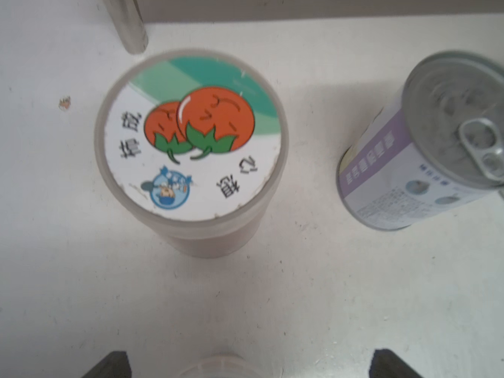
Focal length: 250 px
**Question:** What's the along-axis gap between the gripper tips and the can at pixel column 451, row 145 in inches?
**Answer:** 2.6 inches

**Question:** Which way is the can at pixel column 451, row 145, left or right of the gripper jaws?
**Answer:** right

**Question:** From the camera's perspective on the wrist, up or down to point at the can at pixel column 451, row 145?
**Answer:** up

